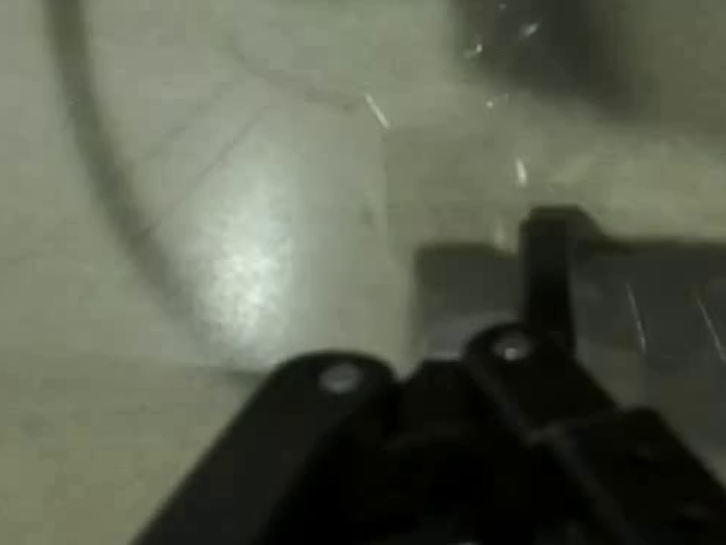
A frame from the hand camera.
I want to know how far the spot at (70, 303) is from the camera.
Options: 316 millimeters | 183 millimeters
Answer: 183 millimeters
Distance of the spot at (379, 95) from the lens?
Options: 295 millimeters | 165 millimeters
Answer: 165 millimeters
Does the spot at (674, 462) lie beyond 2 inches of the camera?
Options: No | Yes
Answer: Yes
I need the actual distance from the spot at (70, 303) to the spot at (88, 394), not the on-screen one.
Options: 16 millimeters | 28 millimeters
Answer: 16 millimeters
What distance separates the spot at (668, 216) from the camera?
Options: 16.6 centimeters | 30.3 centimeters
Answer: 16.6 centimeters
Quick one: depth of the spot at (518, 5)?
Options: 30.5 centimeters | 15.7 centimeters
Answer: 15.7 centimeters
